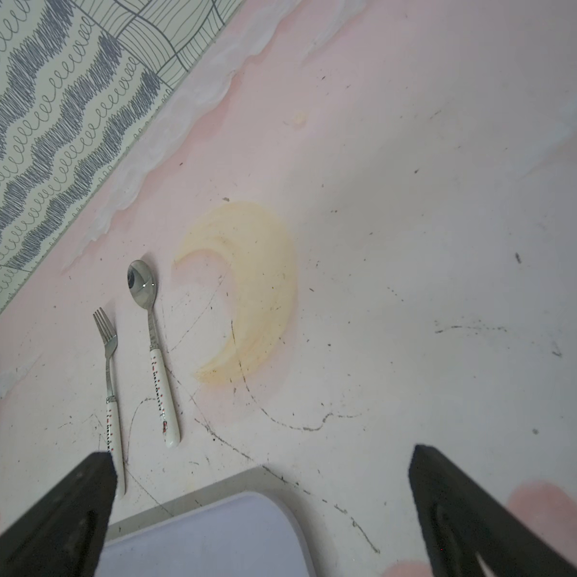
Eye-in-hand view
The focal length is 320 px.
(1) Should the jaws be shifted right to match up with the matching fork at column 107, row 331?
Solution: no
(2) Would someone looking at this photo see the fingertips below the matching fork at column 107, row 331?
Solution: yes
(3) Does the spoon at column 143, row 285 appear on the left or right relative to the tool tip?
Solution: left
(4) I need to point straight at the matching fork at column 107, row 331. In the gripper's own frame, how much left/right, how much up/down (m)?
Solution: left 0.178 m and down 0.126 m
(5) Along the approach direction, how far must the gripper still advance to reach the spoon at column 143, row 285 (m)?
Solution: 0.232 m
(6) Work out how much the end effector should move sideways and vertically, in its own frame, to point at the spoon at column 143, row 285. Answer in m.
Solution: left 0.121 m and down 0.062 m
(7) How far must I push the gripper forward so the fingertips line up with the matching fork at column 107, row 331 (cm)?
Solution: 24.7 cm
